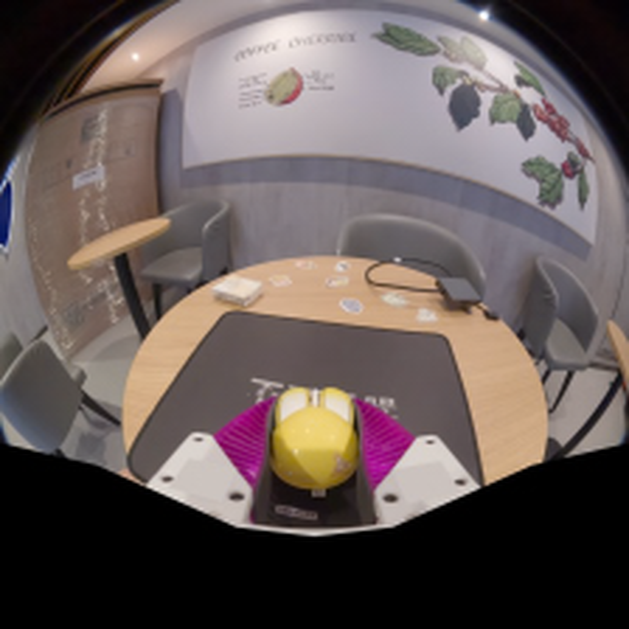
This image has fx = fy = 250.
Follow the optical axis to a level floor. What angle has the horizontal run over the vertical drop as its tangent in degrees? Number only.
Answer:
55
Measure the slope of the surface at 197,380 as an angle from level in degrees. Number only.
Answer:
1
